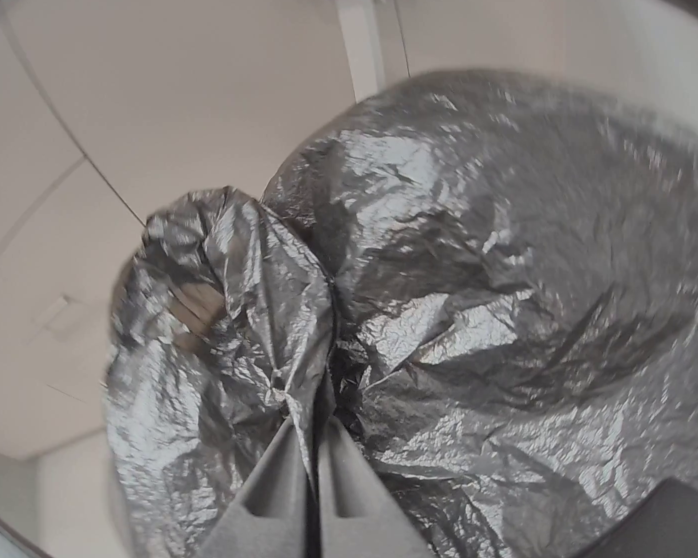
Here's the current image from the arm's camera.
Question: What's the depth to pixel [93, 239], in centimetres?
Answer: Maybe 21.3 cm.

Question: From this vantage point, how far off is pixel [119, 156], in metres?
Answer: 0.182 m.

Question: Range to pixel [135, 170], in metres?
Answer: About 0.200 m from the camera.

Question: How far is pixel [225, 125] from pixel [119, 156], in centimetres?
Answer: approx 11.7 cm

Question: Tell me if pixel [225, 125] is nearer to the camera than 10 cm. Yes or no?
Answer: no

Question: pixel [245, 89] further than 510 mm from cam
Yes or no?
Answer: no

